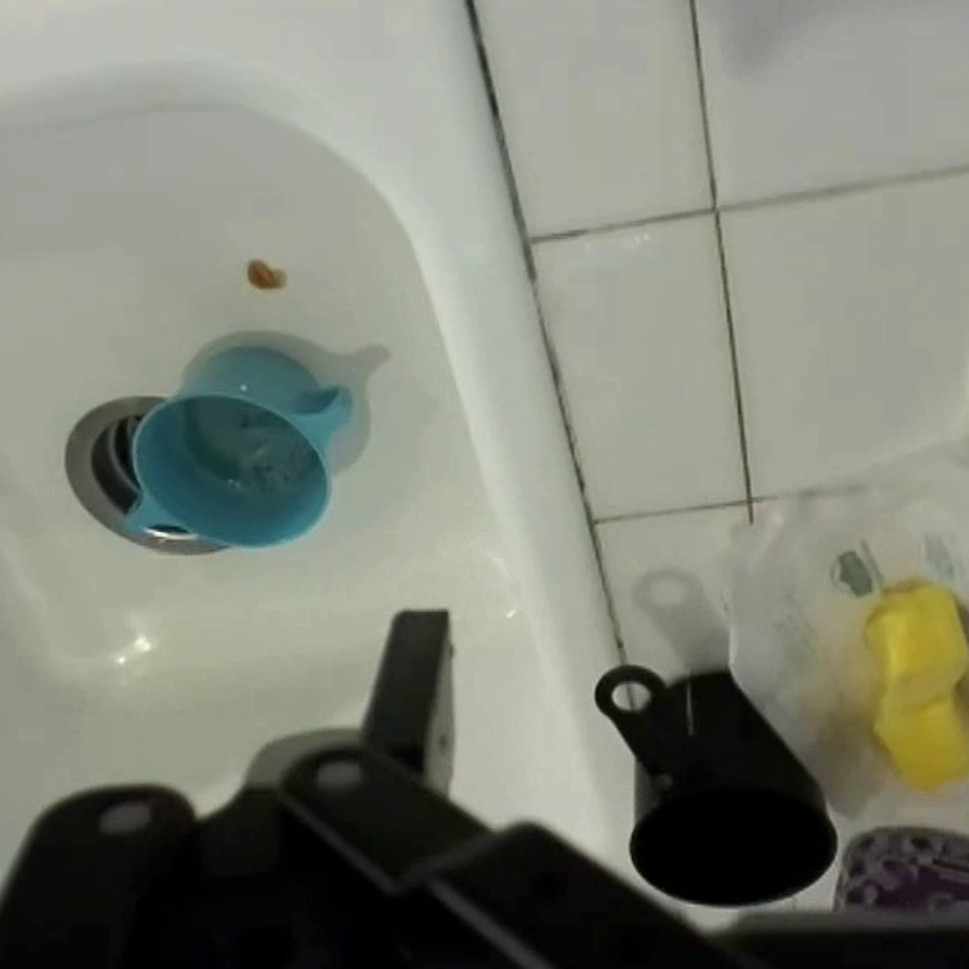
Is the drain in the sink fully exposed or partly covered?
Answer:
The drain is partly covered by the item resting over it.
Give me the width of the blue cup at pixel (238, 459), please. I need it in cm. Leave out the unit.
Answer:
9.2
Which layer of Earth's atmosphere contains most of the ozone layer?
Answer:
Most of the ozone layer lies in the stratosphere.
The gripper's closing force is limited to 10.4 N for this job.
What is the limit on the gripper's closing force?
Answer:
The closing force is limited to 10.4 N.
What's the depth to the object at pixel (886, 311) in cm? Leave out the unit.
Answer:
36.5
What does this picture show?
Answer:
A robot or hand-held gripper reaches over a white sink with a cup in it, beside a tiled surface holding a black cup-like container and a clear plastic bag with something yellow.
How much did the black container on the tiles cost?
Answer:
The photo can't tell us its price.
